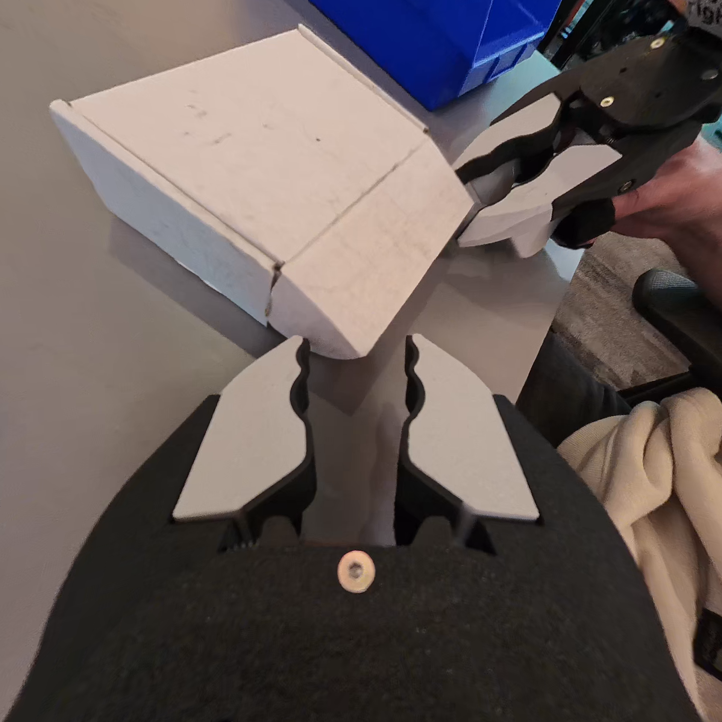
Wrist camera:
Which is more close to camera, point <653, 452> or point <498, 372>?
point <498, 372>
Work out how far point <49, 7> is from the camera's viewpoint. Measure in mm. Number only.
197
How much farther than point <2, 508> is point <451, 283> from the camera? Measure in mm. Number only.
117
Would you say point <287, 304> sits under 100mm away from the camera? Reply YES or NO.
NO
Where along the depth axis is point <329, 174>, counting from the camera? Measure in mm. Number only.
149
